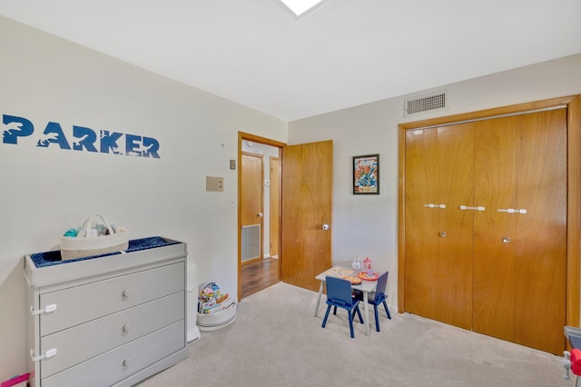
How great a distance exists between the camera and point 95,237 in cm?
154

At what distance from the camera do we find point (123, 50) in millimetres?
1836

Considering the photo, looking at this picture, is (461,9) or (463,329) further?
(463,329)

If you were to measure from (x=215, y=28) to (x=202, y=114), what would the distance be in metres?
1.07

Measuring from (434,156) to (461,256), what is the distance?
102 cm

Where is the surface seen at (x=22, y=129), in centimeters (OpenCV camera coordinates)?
(-172, -41, 155)

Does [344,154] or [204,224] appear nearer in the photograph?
[204,224]

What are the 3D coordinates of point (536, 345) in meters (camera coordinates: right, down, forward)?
(2.05, 1.27, 2.01)

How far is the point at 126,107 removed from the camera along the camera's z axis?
78.4 inches

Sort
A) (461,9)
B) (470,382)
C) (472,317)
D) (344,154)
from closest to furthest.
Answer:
1. (461,9)
2. (470,382)
3. (472,317)
4. (344,154)

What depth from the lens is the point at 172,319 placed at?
184cm

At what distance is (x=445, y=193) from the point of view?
242 centimetres

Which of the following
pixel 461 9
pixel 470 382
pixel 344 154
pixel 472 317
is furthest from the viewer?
pixel 344 154

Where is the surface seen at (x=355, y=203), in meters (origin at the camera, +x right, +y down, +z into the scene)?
(0.80, 0.13, 2.95)

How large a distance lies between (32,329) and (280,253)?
2.59 meters

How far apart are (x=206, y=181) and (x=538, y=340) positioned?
3296mm

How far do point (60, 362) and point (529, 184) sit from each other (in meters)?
3.53

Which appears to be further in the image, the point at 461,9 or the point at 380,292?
the point at 380,292

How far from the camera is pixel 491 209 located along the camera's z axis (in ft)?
7.20

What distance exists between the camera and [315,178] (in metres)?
3.26

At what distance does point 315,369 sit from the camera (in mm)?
1818

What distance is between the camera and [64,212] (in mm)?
1696

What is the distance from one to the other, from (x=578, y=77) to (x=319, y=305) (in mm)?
2980
